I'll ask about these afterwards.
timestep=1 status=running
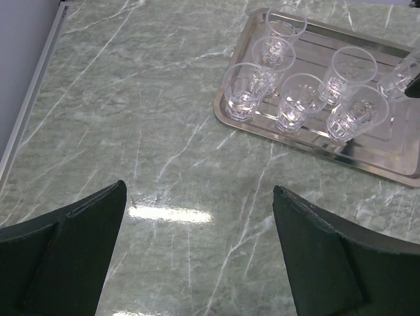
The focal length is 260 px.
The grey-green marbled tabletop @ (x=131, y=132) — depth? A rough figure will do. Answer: Depth: 407 mm.
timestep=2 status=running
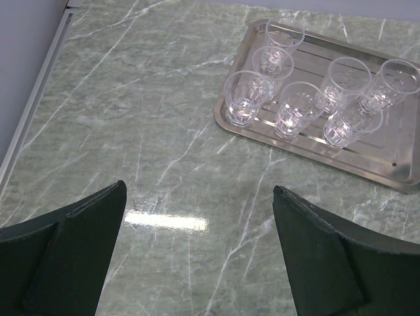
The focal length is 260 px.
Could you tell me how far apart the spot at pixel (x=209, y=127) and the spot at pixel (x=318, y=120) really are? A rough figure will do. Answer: Best guess: 185 mm.
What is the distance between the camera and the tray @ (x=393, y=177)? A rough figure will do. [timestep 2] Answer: It's 397 mm away.
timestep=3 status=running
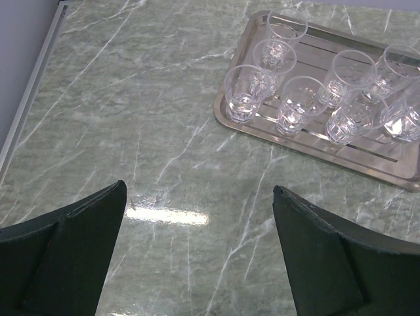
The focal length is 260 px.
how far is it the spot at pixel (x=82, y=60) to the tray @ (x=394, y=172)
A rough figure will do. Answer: Looks like 547 mm.
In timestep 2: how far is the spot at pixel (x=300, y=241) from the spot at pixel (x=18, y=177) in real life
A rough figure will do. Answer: Roughly 433 mm in a straight line.
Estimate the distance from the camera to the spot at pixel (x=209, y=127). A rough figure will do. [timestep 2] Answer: Close to 424 mm.
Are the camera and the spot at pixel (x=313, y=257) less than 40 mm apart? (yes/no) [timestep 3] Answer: no
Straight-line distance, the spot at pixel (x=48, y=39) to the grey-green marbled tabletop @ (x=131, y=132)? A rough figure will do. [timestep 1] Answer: Straight line: 280 mm.
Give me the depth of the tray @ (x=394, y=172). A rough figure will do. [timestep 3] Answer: Looks like 387 mm.
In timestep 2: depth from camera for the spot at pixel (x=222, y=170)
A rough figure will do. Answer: It's about 397 mm away.
